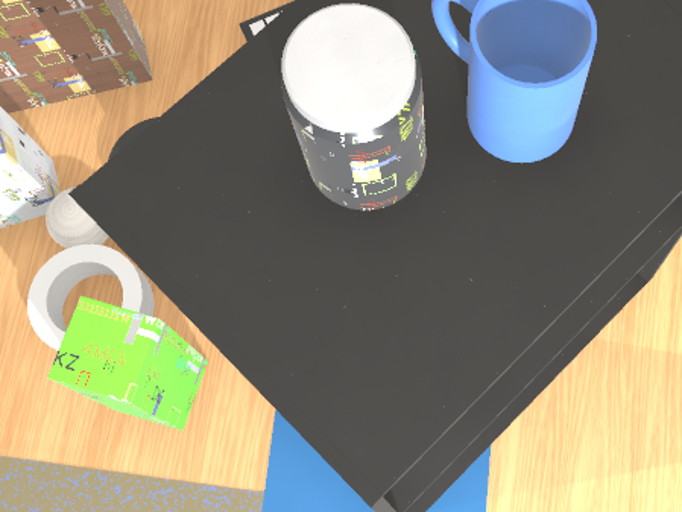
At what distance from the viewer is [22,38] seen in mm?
1114

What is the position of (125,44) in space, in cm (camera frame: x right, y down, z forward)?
(-22.0, -21.8, 116.4)

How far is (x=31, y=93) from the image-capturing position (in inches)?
48.09

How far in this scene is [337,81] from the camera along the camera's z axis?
555 mm

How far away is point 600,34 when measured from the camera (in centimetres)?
69.5

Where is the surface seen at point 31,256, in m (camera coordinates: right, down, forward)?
(-0.323, 0.000, 1.206)

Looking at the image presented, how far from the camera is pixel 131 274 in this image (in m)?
1.139

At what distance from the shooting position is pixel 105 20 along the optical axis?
1.113 m

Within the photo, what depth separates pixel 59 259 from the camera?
1151 mm

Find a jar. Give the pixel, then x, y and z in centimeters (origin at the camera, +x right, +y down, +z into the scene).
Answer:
(356,104), at (0.8, -7.6, 55.0)

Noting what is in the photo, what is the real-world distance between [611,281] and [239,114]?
35.9 cm

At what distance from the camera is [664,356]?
3.646ft
